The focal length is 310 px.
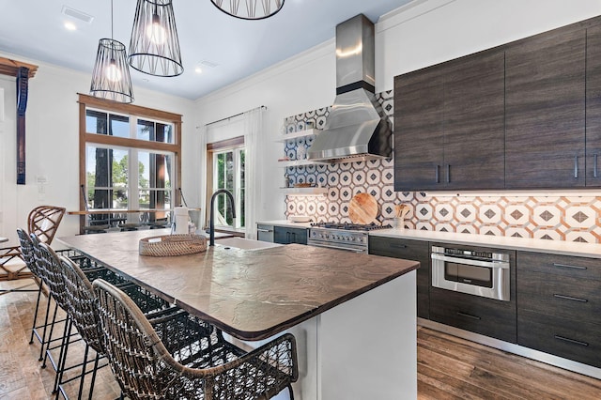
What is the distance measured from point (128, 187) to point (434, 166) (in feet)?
17.1

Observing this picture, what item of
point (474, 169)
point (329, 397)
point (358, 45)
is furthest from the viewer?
point (358, 45)

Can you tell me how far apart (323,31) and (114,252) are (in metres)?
3.38

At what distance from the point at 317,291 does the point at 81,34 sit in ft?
15.0

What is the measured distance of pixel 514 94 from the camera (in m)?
2.43

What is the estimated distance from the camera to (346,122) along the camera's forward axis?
3.62 meters

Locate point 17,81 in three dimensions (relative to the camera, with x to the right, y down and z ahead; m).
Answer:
(-3.99, -1.67, 4.35)

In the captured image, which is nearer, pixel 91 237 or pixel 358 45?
pixel 91 237

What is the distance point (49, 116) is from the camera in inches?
188

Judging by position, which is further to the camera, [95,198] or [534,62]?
[95,198]

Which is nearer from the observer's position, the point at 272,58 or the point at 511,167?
the point at 511,167

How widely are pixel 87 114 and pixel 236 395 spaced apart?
5791 millimetres

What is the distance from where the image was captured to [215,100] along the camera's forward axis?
6.04 metres

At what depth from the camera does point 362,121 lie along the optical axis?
348 centimetres

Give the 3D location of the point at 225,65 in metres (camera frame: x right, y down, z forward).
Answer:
(-1.15, -2.08, 4.77)

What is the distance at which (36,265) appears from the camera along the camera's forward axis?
228 centimetres

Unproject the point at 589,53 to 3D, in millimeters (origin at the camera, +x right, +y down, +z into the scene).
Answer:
(1973, -998, 2111)

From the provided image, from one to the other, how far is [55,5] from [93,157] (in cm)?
261

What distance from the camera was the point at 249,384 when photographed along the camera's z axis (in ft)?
3.32

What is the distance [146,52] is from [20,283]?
417 centimetres

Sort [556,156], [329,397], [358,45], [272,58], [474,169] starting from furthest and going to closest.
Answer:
1. [272,58]
2. [358,45]
3. [474,169]
4. [556,156]
5. [329,397]

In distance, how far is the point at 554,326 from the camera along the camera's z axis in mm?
2127

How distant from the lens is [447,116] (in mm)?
2797
